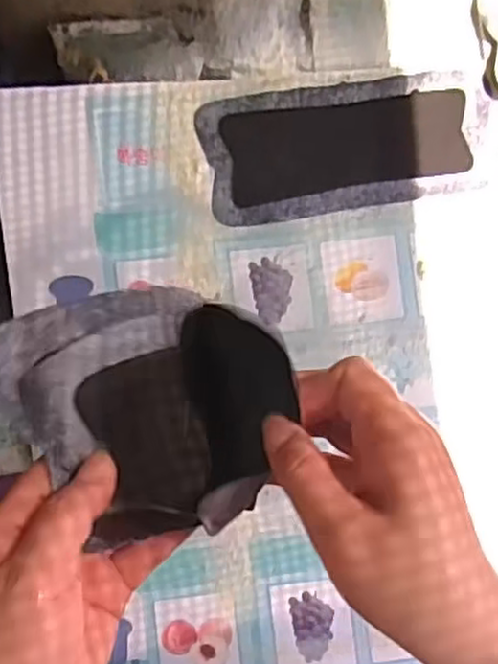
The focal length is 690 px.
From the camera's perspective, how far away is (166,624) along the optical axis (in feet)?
1.618

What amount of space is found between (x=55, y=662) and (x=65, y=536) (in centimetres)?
4.4

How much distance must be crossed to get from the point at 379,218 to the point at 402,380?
12.7 cm

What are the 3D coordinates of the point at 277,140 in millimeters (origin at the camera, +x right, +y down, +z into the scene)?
(25, -140, 576)

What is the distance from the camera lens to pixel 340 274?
0.555 m

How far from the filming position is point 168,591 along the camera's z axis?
1.645 feet

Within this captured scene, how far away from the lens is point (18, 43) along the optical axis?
58.6 centimetres

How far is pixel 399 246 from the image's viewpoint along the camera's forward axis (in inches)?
21.88

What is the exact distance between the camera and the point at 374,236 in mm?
560

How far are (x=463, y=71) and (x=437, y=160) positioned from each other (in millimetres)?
74

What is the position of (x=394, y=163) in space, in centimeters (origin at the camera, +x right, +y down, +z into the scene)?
(11.6, -12.5, 56.9)

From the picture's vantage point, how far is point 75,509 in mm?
255

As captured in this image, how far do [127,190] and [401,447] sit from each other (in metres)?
0.392

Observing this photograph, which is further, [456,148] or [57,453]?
[456,148]

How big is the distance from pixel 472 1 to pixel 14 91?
14.08 inches

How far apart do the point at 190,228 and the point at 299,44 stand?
0.169m

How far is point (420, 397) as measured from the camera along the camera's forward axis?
52.3cm

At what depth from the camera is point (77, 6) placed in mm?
556

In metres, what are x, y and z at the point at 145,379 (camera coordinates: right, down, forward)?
(-0.040, 0.022, 0.281)
